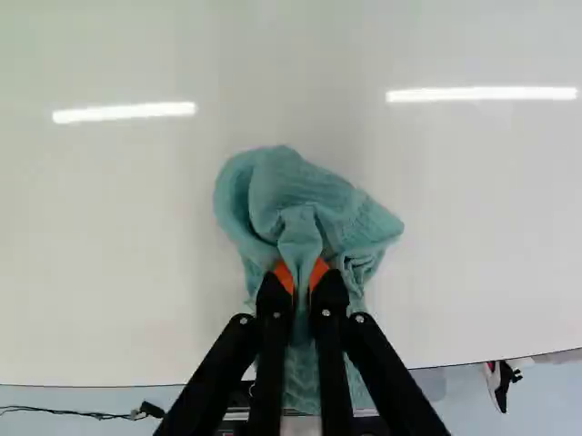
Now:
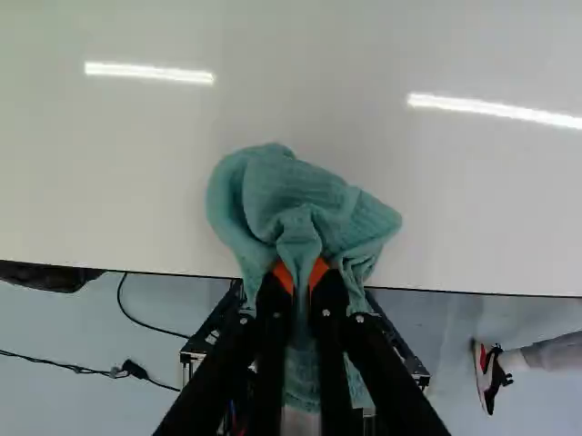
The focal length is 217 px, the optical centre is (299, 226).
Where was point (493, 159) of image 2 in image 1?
[401, 254]
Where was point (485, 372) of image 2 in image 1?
[493, 372]
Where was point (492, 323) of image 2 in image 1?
hidden
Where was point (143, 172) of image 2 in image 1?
[94, 308]
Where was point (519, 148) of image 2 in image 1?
[425, 240]
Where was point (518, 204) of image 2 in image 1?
[434, 289]
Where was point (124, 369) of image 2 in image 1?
[142, 410]
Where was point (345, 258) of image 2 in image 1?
moved
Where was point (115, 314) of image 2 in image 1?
hidden
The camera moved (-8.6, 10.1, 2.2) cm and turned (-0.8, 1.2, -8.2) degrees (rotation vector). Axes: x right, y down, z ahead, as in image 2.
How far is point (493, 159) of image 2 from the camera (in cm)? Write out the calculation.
Match in image 1: (401, 254)
Lens distortion: small
With the camera's turn undone = (401, 254) rotated by (0.8, -1.2, 8.2) degrees = (391, 264)
Parallax in y = 264 − 159 = 105 px
Pixels from centre = 264 − 226 = 38 px
Depth = (focal length × move down − pixels from centre × move ahead) ÷ parallax = (217 × 10.1 − 38 × 2.2) ÷ 105 = (2191.7 − 83.6) ÷ 105 = 2108.1 ÷ 105 = 20.1 cm
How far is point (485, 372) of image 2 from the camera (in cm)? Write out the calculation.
Match in image 1: (493, 372)
Lens distortion: too large to triangulate
Depth by eye ≈ 95.6 cm
